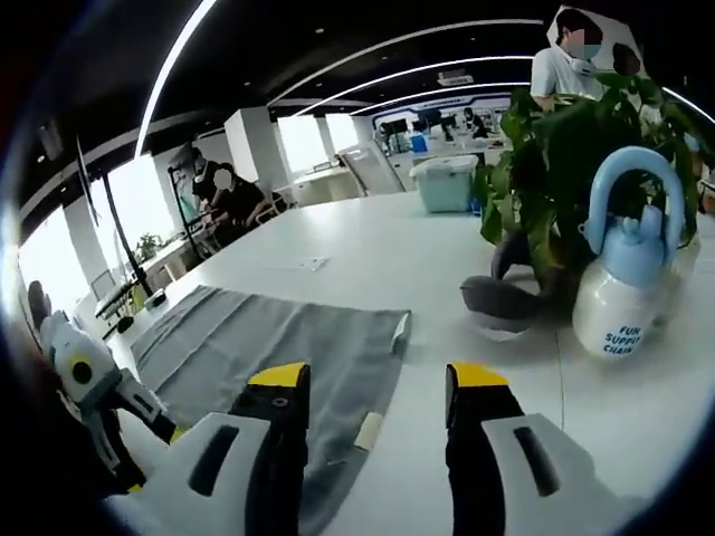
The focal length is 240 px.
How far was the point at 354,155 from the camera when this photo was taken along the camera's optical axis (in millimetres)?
1207

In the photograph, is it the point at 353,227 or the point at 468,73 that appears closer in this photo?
the point at 353,227

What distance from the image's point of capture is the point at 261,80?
9.090 feet

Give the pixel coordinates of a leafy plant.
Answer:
(569, 146)

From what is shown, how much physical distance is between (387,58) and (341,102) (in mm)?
2456

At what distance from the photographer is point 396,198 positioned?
921 millimetres

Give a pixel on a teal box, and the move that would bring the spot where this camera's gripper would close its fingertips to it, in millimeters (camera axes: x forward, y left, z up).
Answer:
(448,179), offset (447, -194, 269)

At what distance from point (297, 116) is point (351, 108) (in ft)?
5.35

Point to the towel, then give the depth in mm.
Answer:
(279, 335), 336 mm

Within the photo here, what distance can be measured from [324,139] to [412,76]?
2.89 metres

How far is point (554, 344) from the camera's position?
0.20 m

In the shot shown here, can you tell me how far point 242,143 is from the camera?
3630 mm

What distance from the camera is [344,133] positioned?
5822 mm

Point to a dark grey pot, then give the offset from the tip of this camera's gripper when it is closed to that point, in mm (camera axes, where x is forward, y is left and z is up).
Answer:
[508, 296], offset (68, -120, 21)

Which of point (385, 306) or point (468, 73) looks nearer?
point (385, 306)

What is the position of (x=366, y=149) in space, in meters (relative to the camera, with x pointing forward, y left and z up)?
(1.050, 0.018, 0.534)

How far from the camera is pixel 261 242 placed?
0.85 meters

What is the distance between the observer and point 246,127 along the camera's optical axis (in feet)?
11.45

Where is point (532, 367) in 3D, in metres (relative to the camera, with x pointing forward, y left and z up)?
(0.185, -0.169, -0.113)

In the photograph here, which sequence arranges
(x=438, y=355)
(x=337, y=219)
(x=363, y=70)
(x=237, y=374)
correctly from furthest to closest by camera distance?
(x=363, y=70) > (x=337, y=219) > (x=237, y=374) > (x=438, y=355)

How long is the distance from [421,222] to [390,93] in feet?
21.87
